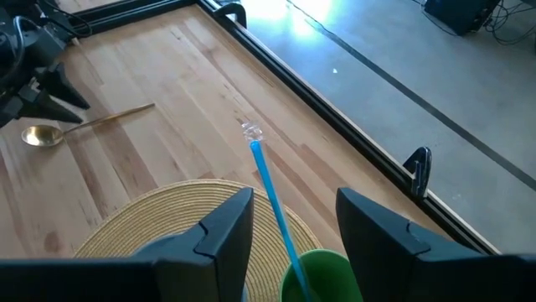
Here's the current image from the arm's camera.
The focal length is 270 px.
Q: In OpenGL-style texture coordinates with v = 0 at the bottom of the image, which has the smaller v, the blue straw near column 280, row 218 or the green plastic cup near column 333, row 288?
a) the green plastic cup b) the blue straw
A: a
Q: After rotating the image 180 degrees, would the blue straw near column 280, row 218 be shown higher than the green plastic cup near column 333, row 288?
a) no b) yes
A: a
